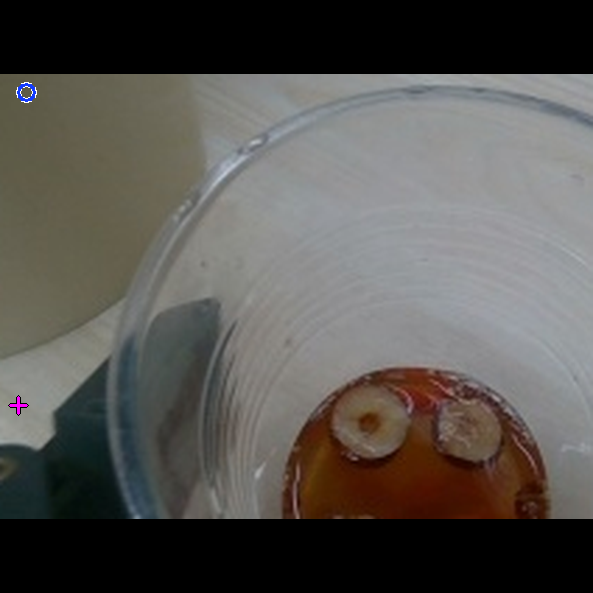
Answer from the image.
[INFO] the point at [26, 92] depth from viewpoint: 10.2 centimeters
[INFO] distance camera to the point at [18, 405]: 16.7 centimeters
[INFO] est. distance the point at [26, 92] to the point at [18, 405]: 9.3 centimeters
